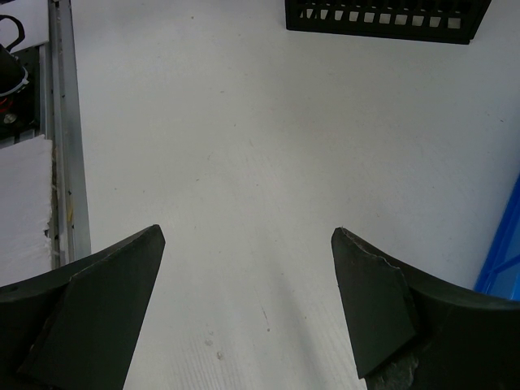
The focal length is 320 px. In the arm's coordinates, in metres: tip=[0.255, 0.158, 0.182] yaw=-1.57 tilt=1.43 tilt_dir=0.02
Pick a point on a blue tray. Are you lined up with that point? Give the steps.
Blue tray: at (499, 279)
Going straight down, the gripper lands at: (271, 311)
Offset right in the picture ≈ 0.180 m
Offset up in the picture ≈ 0.012 m
Picture right, in the arm's axes = (cos(yaw), sin(yaw)) = (cos(-1.57), sin(-1.57)) = (0.001, -1.000)
Picture up, in the arm's axes = (-sin(yaw), cos(yaw)) = (1.000, 0.001)
Move = offset right × picture right + offset up × picture up = 0.180 × (0.001, -1.000) + 0.012 × (1.000, 0.001) = (0.012, -0.180) m
New position = tip + move = (0.255, 0.158) + (0.012, -0.180) = (0.267, -0.022) m
Length of the move = √(0.012² + (-0.180)²) = 0.180 m
Lined up (within 0.02 m)? 0.180 ≥ 0.02, so no
